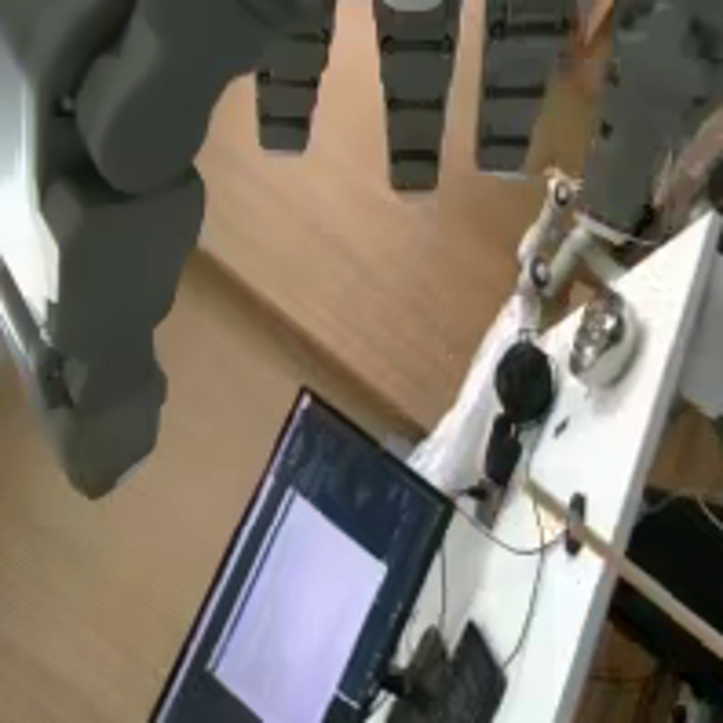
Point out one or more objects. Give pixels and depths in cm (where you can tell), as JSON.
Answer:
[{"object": "white desk", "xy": [651, 308], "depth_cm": 69.5}, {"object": "monitor", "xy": [301, 582], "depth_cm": 89.9}, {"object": "thin tan stick", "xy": [673, 615]}, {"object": "keyboard", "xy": [440, 691], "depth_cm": 78.2}]

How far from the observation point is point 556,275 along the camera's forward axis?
2.56 m

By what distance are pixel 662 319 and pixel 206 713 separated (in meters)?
0.88

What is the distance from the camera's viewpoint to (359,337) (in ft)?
8.33

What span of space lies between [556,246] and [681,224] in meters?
0.86

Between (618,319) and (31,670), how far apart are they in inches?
109.64

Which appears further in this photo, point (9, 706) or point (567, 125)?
point (567, 125)

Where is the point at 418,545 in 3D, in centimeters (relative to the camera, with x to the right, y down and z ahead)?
(10.0, 24.5, 88.5)

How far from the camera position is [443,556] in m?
1.08

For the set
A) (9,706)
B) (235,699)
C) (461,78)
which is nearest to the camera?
(235,699)

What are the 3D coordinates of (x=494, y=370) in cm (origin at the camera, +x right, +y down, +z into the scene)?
(27.9, 1.4, 103.5)

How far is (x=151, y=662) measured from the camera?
8.007 ft

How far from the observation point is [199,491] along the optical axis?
2.59m

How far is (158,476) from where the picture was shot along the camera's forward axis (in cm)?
258.5

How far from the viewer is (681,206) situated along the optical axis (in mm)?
1928

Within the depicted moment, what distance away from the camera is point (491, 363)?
1.04 meters

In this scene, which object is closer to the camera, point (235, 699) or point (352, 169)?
point (235, 699)

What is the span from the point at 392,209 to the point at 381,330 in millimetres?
513
